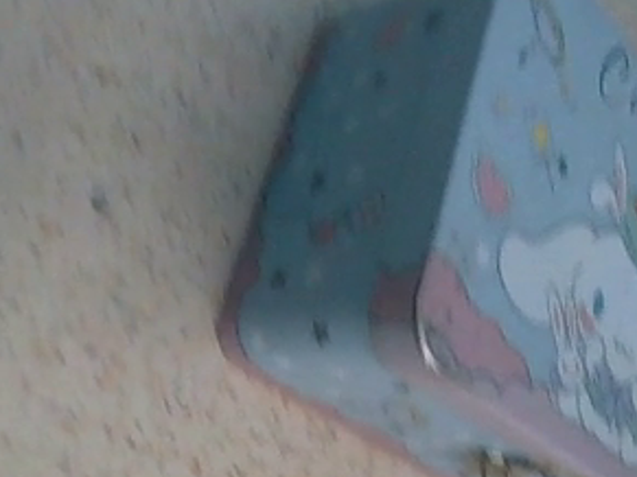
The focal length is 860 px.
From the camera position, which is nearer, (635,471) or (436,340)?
(436,340)

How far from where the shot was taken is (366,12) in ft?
0.885

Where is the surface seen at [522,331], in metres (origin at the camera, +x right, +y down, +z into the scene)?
(0.050, 0.023, 0.217)

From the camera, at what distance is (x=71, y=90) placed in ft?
0.718

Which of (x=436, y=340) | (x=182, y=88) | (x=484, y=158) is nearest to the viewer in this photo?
(x=436, y=340)

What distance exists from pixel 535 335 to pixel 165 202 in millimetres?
104

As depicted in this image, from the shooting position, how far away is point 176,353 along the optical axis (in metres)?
0.232

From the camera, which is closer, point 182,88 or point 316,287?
point 316,287

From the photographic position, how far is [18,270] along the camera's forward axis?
20.2cm

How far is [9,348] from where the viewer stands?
7.77 inches

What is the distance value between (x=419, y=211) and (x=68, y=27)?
0.102 m

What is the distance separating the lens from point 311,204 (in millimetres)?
238

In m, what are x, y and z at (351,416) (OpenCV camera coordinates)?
(0.010, 0.054, 0.258)

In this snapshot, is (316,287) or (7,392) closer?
(7,392)

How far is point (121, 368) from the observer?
0.717ft

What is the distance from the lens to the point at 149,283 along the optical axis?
229 millimetres

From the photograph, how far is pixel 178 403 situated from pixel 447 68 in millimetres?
113

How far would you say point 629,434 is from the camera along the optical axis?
9.82 inches

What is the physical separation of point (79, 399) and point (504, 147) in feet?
0.406

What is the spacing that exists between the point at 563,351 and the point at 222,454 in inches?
3.82

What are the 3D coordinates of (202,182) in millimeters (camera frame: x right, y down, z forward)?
(-34, -16, 246)

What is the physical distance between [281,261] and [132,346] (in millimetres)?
47

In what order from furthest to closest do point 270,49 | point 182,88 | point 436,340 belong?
1. point 270,49
2. point 182,88
3. point 436,340
